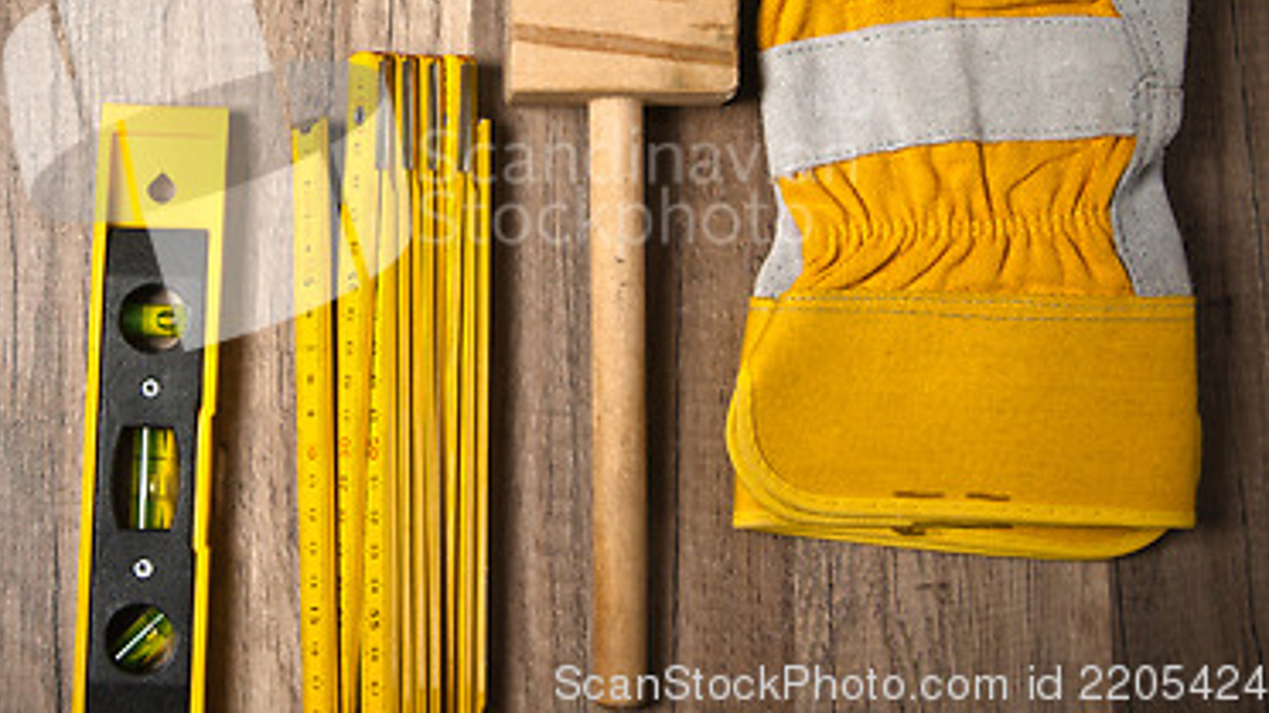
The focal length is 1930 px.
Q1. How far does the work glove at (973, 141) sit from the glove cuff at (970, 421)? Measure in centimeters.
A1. 8.3

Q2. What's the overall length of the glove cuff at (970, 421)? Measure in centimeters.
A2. 13.9

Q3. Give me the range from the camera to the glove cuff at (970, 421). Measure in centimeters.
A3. 57.0

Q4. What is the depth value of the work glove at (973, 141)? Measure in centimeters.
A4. 57.6

